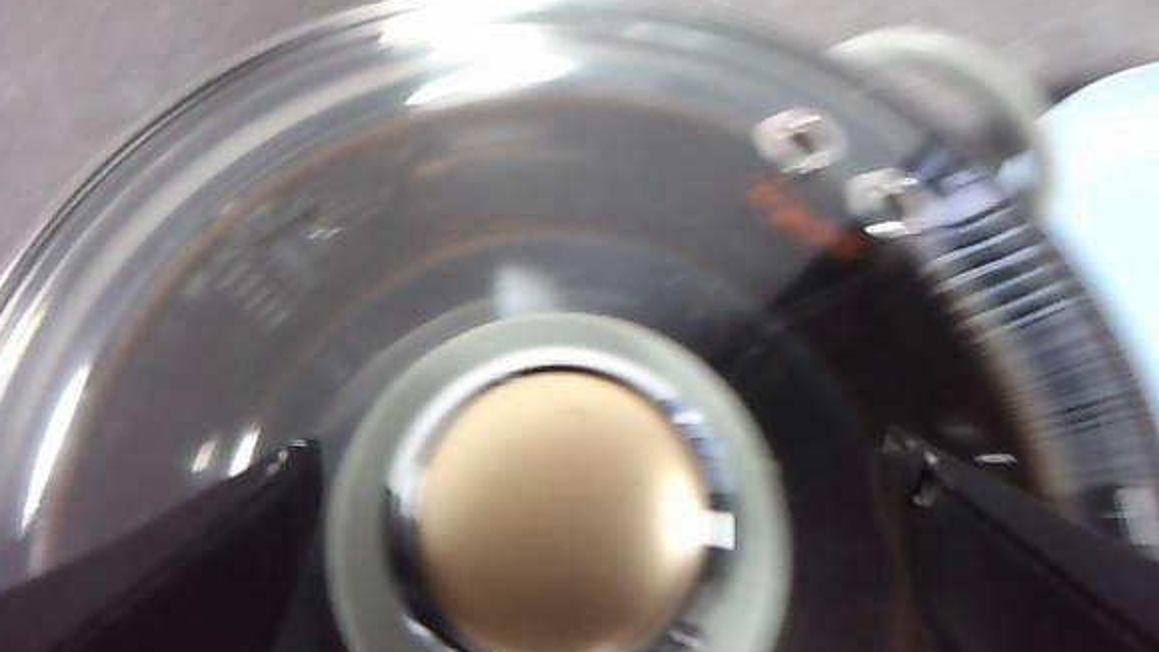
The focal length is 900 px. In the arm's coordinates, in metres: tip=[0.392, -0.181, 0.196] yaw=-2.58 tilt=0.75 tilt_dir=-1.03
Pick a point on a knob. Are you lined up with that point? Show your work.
Knob: pixel (556, 521)
Going straight down, the gripper lands at: (599, 462)
Gap right in the picture ≈ -0.005 m
Gap up in the picture ≈ -0.008 m
Picture right, in the arm's axes = (cos(yaw), sin(yaw)) = (cos(-2.58), sin(-2.58)) = (-0.846, -0.533)
Picture up, in the arm's axes = (-sin(yaw), cos(yaw)) = (0.533, -0.846)
Move = gap right · picture right + gap up · picture up = -0.005 · (-0.846, -0.533) + (-0.008) · (0.533, -0.846) = (0.000, 0.009) m
Target = tip + move = (0.392, -0.181) + (0.000, 0.009) = (0.392, -0.172) m
Distance to move = √(0.000² + 0.009²) = 0.009 m
Lined up (within 0.02 m)? 0.009 < 0.02, so yes
